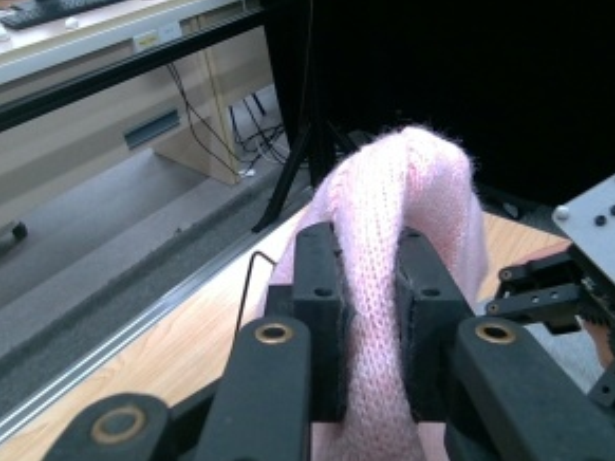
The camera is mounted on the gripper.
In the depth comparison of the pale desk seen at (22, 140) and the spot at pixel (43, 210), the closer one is the pale desk seen at (22, 140).
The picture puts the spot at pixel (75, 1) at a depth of 144 cm.
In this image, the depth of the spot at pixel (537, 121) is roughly 132 cm.
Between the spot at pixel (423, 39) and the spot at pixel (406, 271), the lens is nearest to the spot at pixel (406, 271).
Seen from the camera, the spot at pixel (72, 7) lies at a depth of 138 cm.
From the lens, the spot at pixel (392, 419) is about 8 cm away.
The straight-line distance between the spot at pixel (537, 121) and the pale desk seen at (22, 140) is 144 cm.
